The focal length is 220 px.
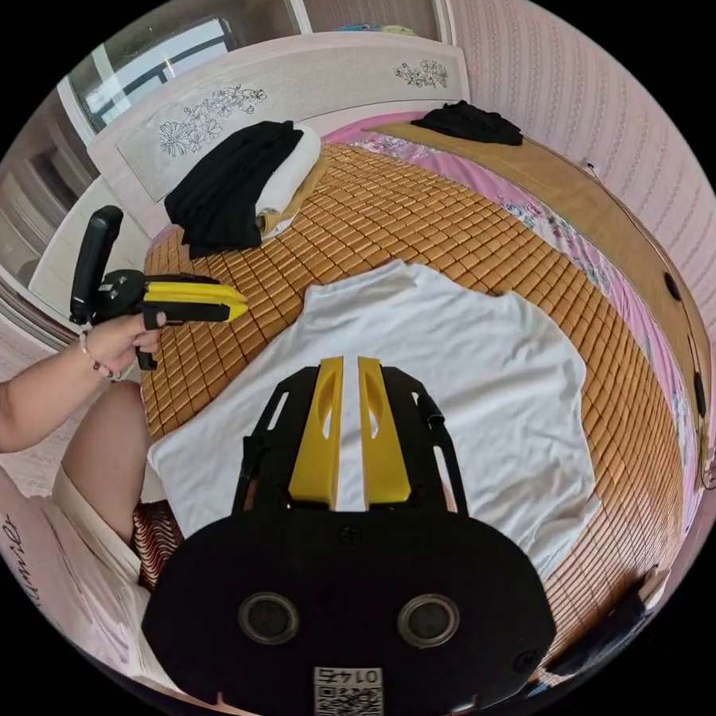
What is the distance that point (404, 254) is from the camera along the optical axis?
14.74 inches

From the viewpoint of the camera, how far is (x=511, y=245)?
372 mm

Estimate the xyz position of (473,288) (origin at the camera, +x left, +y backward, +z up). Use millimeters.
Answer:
(-199, -340, 119)

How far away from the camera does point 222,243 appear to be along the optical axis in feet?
1.28

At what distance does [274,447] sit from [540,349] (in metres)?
0.39

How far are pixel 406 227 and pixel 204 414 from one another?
51.1cm

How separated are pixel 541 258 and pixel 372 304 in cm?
39.8

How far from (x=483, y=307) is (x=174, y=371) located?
57.3cm

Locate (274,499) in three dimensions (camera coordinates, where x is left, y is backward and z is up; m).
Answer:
(0.024, -0.054, -0.041)

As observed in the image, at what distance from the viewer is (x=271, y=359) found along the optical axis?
0.32 m

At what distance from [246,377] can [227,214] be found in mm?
352

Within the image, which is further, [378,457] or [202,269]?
[202,269]

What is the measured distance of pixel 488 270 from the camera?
0.35 m

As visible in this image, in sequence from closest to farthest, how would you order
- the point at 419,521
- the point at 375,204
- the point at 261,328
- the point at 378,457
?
the point at 419,521, the point at 378,457, the point at 261,328, the point at 375,204

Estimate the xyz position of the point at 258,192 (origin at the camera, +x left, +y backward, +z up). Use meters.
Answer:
(0.206, -0.357, 0.346)

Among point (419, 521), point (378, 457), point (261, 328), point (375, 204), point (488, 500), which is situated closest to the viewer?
point (419, 521)

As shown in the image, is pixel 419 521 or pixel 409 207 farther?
pixel 409 207

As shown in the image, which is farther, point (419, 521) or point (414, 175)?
point (414, 175)

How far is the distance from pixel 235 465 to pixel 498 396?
1.291 ft

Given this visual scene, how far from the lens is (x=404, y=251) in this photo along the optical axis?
14.87 inches

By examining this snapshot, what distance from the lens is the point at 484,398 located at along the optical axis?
27.7 centimetres

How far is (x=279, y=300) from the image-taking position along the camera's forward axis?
37.1 cm

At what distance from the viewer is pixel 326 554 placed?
1.53 inches
